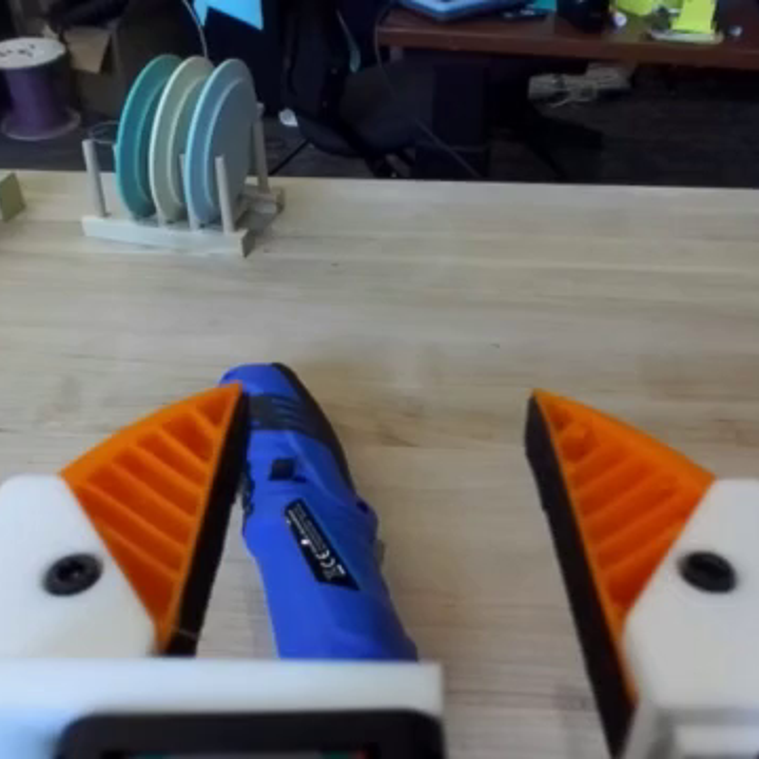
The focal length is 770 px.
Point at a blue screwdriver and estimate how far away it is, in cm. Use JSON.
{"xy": [313, 526], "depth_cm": 30.9}
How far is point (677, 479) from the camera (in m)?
0.147
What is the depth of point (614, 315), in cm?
48.2
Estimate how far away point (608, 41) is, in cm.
130.2
